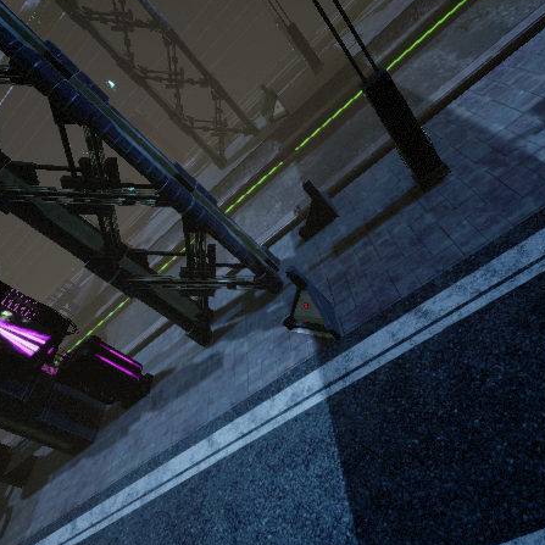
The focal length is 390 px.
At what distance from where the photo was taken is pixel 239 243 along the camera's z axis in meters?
9.31

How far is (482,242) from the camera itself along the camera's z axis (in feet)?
21.1

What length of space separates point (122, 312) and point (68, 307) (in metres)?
5.55

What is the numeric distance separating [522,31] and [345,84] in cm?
897

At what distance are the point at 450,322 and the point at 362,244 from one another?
10.7 feet

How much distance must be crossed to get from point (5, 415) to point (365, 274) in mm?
10510

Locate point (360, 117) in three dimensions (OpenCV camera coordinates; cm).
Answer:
(361, -623, 1634)

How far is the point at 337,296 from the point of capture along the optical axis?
26.8 ft

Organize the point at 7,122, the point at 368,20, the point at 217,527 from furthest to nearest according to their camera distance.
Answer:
the point at 7,122 > the point at 368,20 > the point at 217,527

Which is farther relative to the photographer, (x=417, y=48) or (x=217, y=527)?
(x=417, y=48)

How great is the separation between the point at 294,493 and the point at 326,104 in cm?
1650

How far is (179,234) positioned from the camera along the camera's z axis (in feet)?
73.0

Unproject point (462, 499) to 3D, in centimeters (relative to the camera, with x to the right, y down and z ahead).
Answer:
(219, 261, 421)

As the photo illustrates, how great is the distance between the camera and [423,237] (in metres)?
7.50

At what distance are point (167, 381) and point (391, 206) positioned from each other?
7.62 metres

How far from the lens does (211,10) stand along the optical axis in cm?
2941

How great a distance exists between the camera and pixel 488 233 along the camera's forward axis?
6.47 metres

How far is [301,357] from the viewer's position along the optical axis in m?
7.70

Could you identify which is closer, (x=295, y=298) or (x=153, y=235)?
(x=295, y=298)

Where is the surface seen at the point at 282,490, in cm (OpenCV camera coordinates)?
(16, 351, 598)

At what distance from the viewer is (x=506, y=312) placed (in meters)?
5.33

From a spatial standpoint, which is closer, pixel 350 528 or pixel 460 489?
pixel 460 489

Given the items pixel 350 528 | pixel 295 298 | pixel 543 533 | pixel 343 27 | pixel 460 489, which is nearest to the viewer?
pixel 543 533
